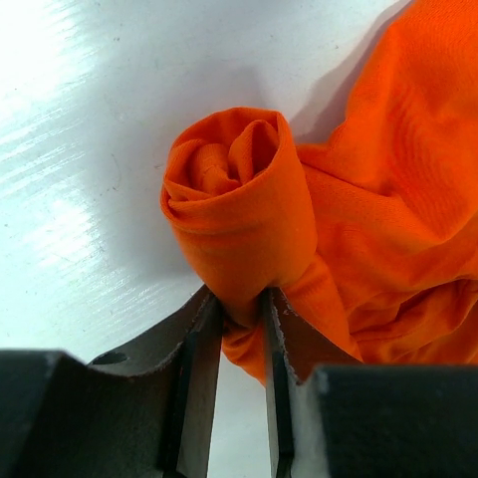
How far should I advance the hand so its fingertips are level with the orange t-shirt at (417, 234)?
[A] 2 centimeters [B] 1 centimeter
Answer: A
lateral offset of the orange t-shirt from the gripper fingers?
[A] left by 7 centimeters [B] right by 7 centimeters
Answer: B
